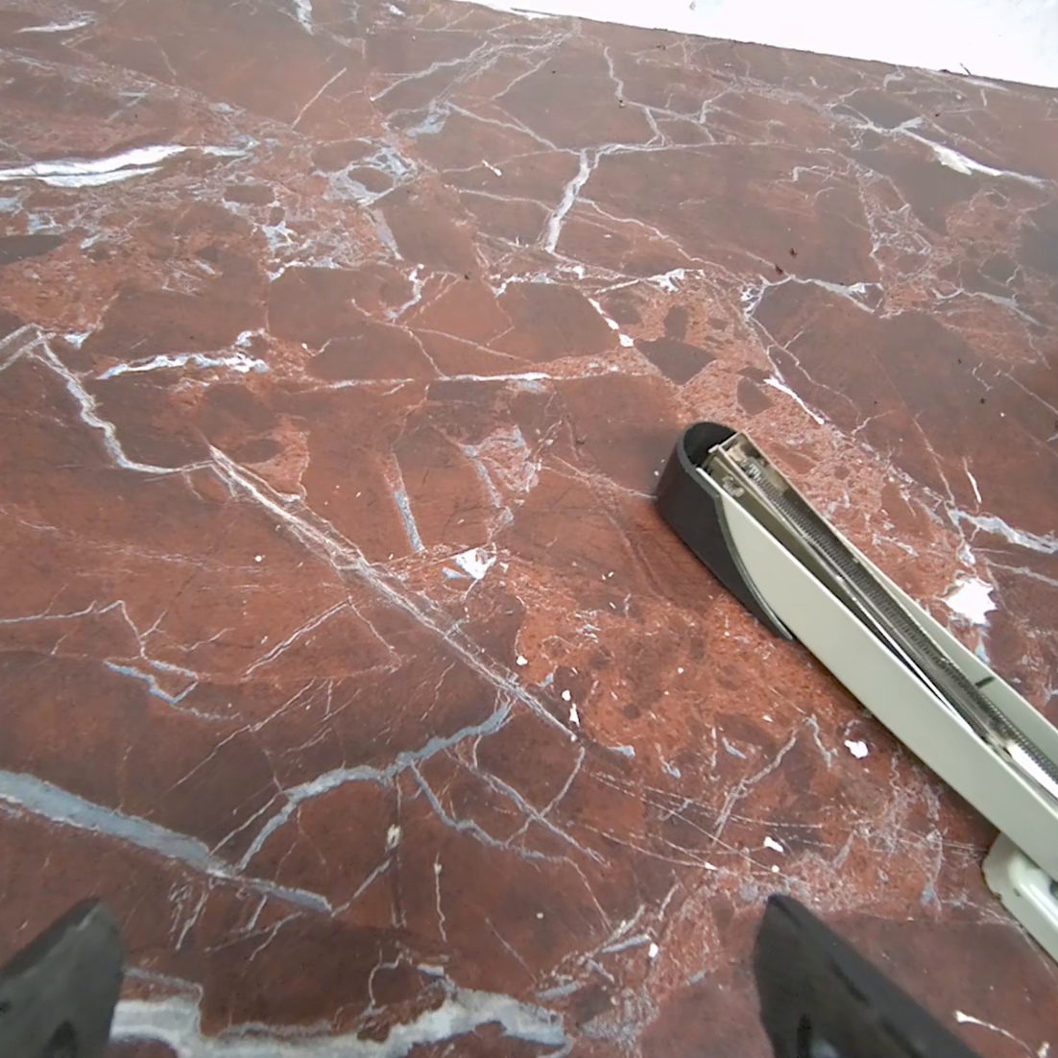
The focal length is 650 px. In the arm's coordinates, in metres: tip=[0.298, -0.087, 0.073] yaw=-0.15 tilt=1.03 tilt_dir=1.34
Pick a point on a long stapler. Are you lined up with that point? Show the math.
Long stapler: at (912, 648)
Where the gripper would land if it went straight down: (390, 962)
Gap right in the picture ~ 0.140 m
Gap up in the picture ~ 0.069 m
Picture right, in the arm's axes = (cos(yaw), sin(yaw)) = (cos(-0.15), sin(-0.15)) = (0.989, -0.149)
Picture up, in the arm's axes = (-sin(yaw), cos(yaw)) = (0.149, 0.989)
Move = gap right * picture right + gap up * picture up = 0.140 * (0.989, -0.149) + 0.069 * (0.149, 0.989) = (0.149, 0.047) m
Target = tip + move = (0.298, -0.087) + (0.149, 0.047) = (0.447, -0.040) m
Distance to move = sqrt(0.149**2 + 0.047**2) = 0.156 m
Lined up (within 0.02 m)? 0.156 >= 0.02, so no
